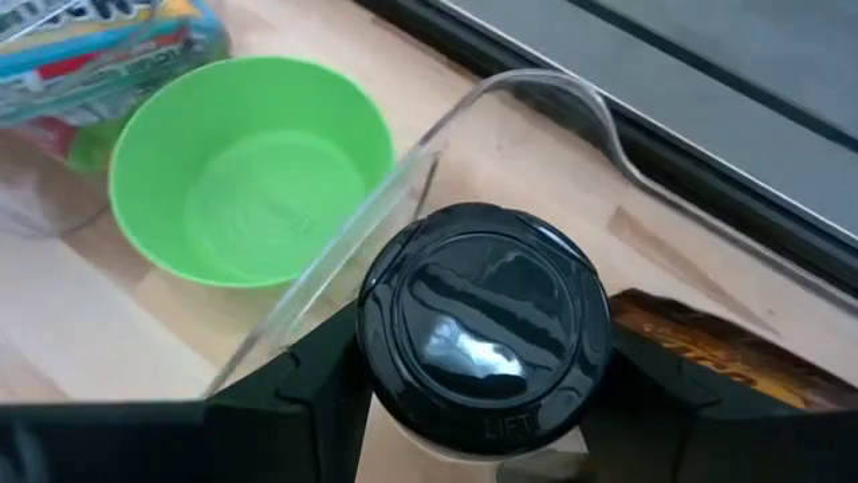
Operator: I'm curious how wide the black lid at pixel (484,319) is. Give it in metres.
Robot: 0.04 m
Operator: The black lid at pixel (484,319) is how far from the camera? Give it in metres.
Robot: 0.08 m
